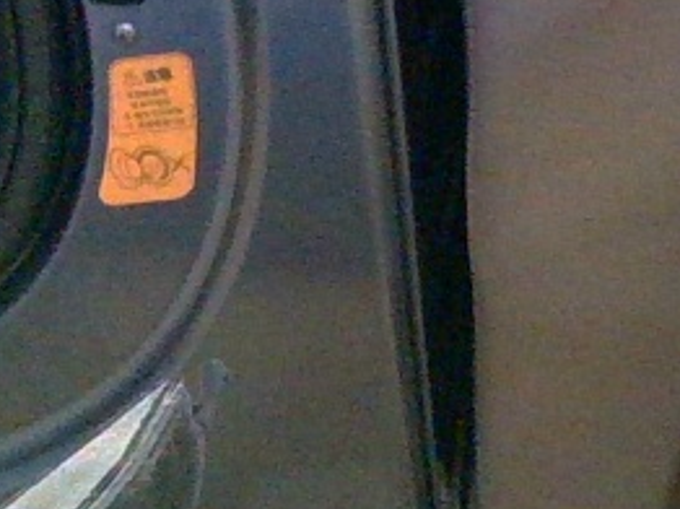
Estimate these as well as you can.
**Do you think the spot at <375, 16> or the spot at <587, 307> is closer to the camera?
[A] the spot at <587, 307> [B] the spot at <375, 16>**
[B]

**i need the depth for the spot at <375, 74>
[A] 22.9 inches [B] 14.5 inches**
[B]

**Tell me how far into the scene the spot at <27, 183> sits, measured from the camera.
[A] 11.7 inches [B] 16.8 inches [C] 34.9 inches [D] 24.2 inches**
[B]

